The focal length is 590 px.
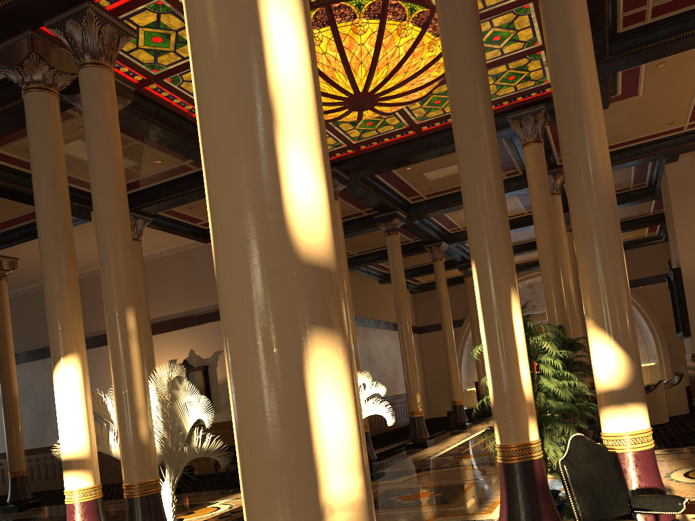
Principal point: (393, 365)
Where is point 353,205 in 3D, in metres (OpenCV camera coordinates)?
(-1.05, -3.99, 14.66)

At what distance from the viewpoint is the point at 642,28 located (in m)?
8.54

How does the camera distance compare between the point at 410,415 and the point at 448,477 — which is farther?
the point at 410,415

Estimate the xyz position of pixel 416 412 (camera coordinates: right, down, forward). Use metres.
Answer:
(0.57, 1.16, 14.48)

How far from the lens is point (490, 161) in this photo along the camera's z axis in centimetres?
476

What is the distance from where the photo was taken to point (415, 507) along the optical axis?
7312mm

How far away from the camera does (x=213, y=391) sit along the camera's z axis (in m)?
15.8

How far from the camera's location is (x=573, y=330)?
13156mm

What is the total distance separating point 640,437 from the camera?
435 centimetres

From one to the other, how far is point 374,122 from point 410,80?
7.53 feet

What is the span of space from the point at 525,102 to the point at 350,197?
5024mm

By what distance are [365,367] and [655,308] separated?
12409 mm

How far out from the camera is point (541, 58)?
29.6 ft

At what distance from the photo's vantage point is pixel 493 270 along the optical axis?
4.71m

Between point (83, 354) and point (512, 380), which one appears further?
point (83, 354)

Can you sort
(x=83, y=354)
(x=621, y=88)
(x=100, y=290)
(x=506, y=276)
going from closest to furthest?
(x=506, y=276) → (x=83, y=354) → (x=621, y=88) → (x=100, y=290)

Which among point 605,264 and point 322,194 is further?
point 605,264

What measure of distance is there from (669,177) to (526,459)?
1204cm

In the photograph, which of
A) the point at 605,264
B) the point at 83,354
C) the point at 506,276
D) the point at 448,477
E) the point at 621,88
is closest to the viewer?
the point at 605,264

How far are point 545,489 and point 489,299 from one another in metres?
1.57

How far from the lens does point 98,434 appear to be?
22.2 feet

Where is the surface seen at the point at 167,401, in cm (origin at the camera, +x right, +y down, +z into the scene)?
(-261, 42, 680)

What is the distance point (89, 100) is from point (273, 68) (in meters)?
5.88
